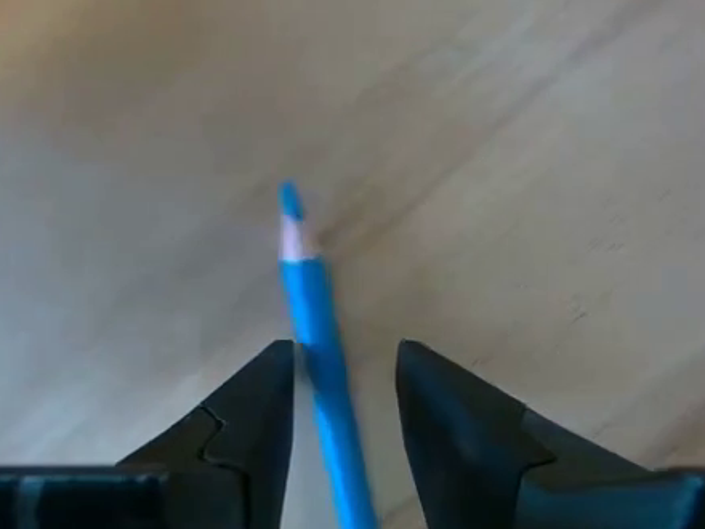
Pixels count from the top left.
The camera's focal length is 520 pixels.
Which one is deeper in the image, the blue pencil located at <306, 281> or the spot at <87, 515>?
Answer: The blue pencil located at <306, 281>.
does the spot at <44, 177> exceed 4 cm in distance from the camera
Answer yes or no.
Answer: Yes.
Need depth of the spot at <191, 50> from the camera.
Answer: 9.3 cm.
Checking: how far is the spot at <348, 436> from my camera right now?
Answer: 11.2 cm.
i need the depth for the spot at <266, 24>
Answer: 9.3 cm.
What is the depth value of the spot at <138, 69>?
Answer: 9.3 cm.
